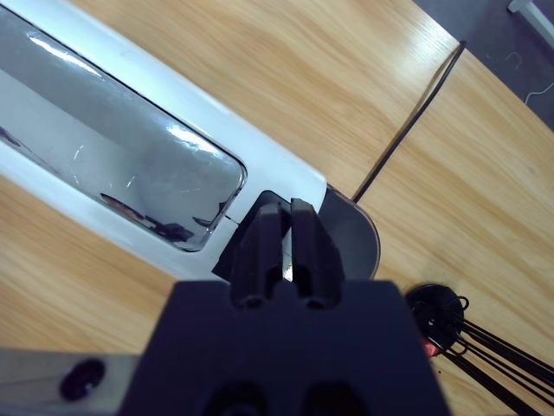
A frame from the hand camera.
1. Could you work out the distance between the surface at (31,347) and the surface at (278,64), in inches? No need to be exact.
19 in
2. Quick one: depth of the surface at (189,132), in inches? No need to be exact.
5 in
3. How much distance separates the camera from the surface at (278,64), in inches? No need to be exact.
13 in
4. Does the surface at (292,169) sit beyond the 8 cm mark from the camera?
yes
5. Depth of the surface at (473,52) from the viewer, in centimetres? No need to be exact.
117 cm
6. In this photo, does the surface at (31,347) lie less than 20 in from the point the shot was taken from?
yes
